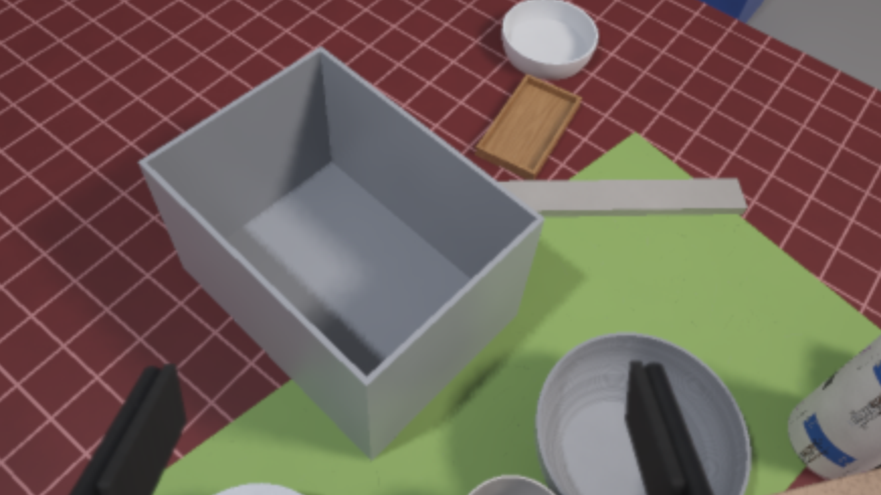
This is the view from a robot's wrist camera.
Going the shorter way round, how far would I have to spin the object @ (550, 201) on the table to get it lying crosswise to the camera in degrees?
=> 3°.
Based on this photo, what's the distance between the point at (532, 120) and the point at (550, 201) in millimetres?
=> 88mm.
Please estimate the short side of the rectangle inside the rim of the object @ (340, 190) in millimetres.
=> 134mm.
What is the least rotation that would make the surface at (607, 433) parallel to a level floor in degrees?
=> 0°.
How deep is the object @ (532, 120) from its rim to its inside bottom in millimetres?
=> 8mm.
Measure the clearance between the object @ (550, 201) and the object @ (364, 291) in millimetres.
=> 36mm.
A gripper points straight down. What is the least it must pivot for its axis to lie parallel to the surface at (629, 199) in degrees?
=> 88°.
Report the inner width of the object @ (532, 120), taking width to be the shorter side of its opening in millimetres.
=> 47mm.
